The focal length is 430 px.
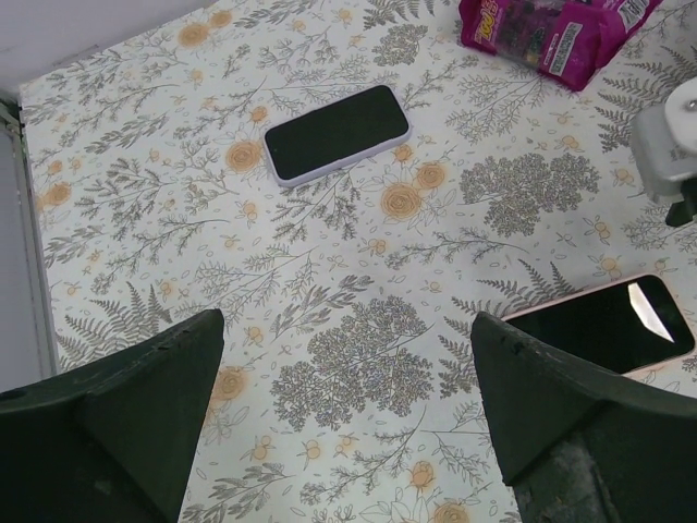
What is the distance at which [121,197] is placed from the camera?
473 mm

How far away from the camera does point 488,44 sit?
1.472 ft

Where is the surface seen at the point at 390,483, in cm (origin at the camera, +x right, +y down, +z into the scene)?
(3.3, 17.9, 34.8)

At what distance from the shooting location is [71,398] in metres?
0.07

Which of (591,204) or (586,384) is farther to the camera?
(591,204)

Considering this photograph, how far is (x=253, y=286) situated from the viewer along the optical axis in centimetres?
41.8

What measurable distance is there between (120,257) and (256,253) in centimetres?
15.2

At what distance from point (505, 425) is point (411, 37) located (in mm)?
484

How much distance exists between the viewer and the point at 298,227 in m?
0.43

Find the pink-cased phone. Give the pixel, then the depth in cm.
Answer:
(604, 325), 35.2 cm

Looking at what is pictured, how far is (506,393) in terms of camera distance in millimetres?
115

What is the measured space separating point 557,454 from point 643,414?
0.03m

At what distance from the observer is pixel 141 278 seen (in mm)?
438

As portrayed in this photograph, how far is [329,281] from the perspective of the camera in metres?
0.41

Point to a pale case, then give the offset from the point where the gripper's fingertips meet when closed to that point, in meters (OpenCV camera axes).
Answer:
[338,133], offset (-0.011, -0.158, 0.298)

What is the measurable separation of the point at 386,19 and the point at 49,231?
0.46 m

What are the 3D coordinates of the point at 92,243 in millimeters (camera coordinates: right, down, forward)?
(-282, -24, 459)

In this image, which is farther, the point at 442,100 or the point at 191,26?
the point at 191,26

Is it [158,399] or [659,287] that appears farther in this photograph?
[659,287]

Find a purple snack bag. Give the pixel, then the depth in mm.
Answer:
[555,33], 401 mm
